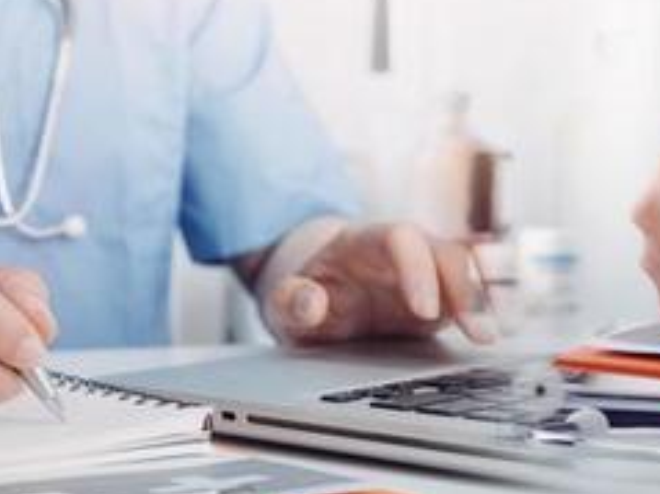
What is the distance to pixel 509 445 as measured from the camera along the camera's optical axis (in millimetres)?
520

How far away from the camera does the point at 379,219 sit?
1.05 meters

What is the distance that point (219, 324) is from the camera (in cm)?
103

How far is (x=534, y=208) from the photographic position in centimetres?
97

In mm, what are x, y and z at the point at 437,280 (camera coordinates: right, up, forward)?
(61, -19, 858)

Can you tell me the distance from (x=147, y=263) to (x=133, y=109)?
10cm

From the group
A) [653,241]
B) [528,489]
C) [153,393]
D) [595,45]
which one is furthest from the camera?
[595,45]

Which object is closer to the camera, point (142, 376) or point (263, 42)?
point (142, 376)

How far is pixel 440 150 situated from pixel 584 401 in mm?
426

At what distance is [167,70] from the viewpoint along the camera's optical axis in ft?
3.38

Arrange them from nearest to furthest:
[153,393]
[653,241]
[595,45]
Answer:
1. [153,393]
2. [653,241]
3. [595,45]

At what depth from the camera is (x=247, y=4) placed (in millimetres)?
1034

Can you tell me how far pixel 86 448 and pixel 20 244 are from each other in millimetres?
430

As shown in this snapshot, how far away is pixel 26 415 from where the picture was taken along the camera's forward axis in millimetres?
556

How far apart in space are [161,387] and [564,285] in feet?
1.28

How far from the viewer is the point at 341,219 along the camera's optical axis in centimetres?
105

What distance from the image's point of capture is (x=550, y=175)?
965 mm

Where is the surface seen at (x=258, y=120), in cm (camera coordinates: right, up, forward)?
(-5, 9, 107)

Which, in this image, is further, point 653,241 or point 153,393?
point 653,241

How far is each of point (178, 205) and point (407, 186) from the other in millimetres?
158

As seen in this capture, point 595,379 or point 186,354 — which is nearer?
point 595,379

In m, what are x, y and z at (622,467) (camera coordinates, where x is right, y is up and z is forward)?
(0.10, -0.08, 0.54)

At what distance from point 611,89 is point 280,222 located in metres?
0.26
